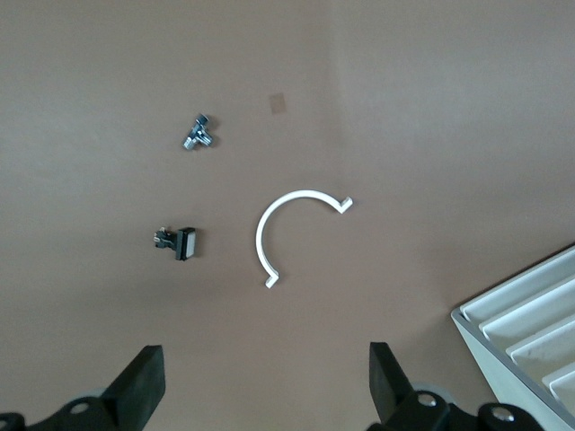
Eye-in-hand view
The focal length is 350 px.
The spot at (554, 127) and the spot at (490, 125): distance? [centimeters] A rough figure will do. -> 11 cm
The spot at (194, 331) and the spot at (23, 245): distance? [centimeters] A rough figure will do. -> 32 cm
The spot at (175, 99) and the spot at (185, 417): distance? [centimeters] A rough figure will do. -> 56 cm
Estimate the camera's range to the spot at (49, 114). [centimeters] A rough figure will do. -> 55 cm
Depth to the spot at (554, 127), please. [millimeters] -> 557 mm
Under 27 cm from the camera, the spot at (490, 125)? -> no
